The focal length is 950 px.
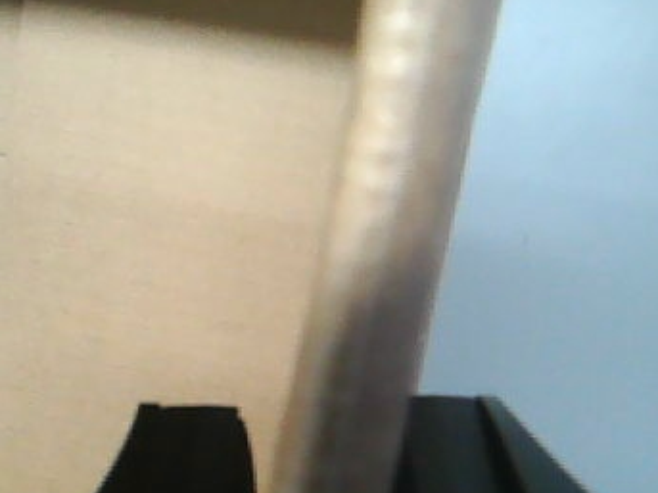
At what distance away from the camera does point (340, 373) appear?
0.085 metres

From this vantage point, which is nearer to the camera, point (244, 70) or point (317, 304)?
point (317, 304)

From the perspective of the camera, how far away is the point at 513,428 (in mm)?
105

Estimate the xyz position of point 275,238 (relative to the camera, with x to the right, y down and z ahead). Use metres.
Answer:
(-0.018, -0.003, 0.315)

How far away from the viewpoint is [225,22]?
0.306 meters

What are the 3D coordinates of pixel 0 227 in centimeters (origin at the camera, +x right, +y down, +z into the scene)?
(-11.5, -0.7, 33.1)

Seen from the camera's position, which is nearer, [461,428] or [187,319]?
[461,428]

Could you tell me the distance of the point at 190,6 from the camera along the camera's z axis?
0.307m

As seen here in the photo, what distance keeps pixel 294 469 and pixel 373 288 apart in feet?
0.059

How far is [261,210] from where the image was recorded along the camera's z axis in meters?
0.314

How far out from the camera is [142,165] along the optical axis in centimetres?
31.8

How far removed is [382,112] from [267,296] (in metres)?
0.235

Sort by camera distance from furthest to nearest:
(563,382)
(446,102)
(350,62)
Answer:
(563,382) > (350,62) > (446,102)

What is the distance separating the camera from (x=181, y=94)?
0.312 m

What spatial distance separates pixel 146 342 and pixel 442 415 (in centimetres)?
23.5

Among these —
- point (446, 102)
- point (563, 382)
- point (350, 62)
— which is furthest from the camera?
point (563, 382)

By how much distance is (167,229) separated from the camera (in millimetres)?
321

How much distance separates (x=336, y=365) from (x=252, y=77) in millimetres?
233

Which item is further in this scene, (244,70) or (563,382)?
(563,382)

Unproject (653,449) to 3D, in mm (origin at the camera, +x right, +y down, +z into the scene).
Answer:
(357, 224, 1073)

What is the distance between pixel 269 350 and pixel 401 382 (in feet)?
0.772

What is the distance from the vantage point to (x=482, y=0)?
85 mm

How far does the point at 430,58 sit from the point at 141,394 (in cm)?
26.5
